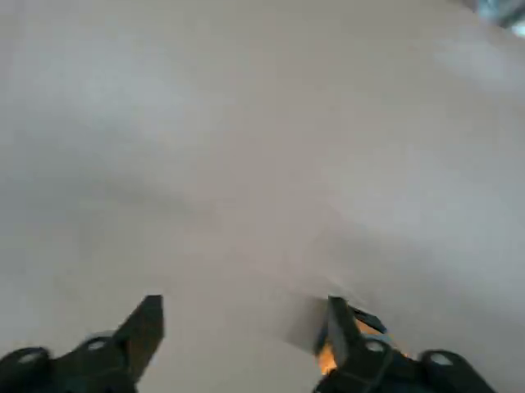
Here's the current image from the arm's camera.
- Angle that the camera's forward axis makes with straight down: 4°
